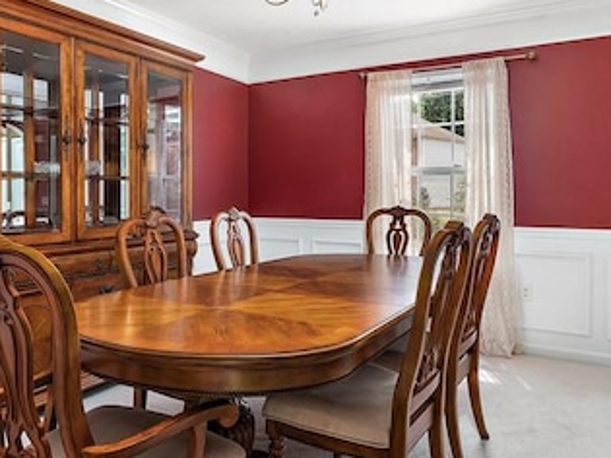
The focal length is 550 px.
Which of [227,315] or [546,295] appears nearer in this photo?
[227,315]

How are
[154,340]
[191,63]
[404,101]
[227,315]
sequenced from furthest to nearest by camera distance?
[404,101] > [191,63] > [227,315] > [154,340]

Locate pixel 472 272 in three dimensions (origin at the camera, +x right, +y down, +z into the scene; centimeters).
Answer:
(62, 16, 212)

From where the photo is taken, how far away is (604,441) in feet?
8.63

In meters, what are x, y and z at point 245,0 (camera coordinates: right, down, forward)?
(-0.40, -1.52, 3.53)

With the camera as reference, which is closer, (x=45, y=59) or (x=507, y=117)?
(x=45, y=59)

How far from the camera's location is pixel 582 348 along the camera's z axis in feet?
12.7

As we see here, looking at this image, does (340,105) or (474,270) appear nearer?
(474,270)

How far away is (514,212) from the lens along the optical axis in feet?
13.3

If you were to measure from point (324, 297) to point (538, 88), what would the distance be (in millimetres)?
2714

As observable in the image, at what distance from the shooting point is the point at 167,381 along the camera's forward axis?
137cm

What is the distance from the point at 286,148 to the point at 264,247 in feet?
3.09

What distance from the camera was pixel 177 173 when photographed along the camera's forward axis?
11.9 ft

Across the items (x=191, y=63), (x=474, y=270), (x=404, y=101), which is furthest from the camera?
(x=404, y=101)

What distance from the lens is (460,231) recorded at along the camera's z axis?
5.51 ft

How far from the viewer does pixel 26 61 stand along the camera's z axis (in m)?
2.61

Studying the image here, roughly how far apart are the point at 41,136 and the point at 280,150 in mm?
2491

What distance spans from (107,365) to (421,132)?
3463 millimetres

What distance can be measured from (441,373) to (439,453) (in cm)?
29

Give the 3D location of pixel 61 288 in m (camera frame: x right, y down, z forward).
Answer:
(-0.46, 0.11, 1.02)

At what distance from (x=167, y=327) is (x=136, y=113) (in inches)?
78.7

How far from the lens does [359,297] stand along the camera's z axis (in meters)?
2.06

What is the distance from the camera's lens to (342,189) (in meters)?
4.68
